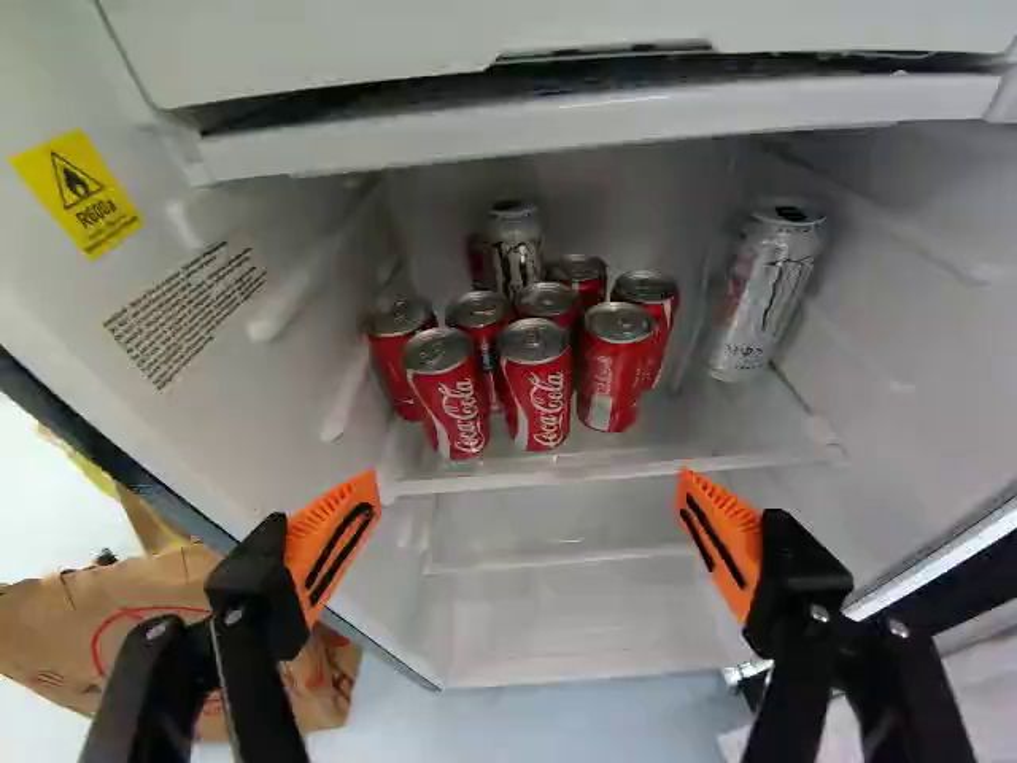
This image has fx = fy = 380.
camera-to-taller white can at pixel <765, 294> distance:
30.4 centimeters
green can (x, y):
No green can in this image
